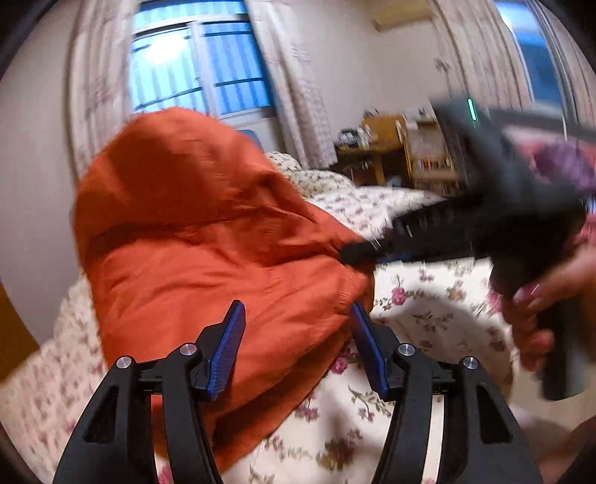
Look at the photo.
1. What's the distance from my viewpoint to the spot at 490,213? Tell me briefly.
Approximately 7.0 cm.
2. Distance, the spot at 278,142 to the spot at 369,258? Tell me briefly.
Straight line: 159.2 cm.
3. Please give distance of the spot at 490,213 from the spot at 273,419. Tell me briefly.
Best guess: 17.9 cm.
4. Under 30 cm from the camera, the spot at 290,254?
yes
